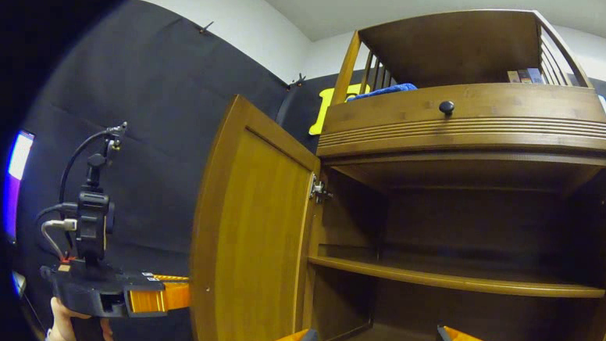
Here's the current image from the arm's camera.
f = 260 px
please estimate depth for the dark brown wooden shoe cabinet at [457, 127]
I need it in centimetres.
34.7 cm
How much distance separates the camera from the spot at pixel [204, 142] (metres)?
1.052 m
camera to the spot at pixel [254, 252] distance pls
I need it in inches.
14.1 in
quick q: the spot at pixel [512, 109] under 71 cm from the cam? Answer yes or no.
yes
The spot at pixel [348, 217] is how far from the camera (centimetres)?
57.9 cm
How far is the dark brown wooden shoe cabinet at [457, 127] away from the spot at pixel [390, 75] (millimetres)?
707 mm
